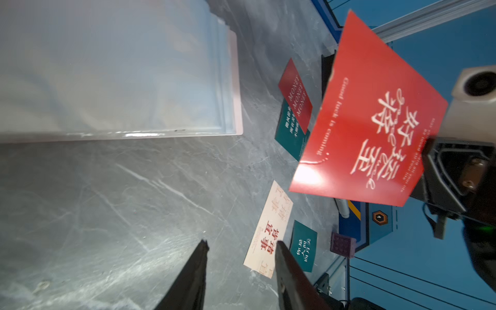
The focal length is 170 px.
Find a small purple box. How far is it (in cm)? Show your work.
Location: (343, 245)
Edges: (339, 255), (345, 236)
Apparent size = sqrt((345 - 339)**2 + (255 - 236)**2) = 20 px
Physical size ~ 5.7 cm
Depth = focal length * physical size / apparent size = 170 * 5.7 / 20 = 48.5 cm
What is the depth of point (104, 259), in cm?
14.8
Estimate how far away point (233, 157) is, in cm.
25.5
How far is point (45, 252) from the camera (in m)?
0.124
